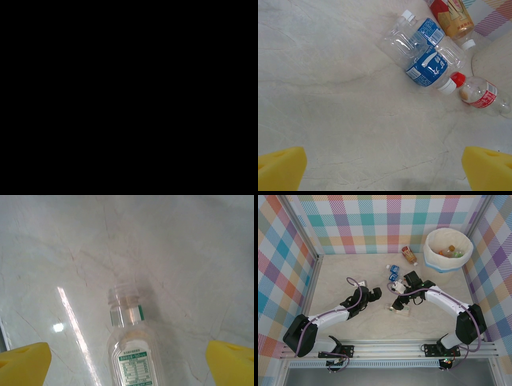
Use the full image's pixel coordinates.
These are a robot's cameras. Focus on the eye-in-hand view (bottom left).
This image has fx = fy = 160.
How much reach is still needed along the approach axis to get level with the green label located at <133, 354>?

45 millimeters.

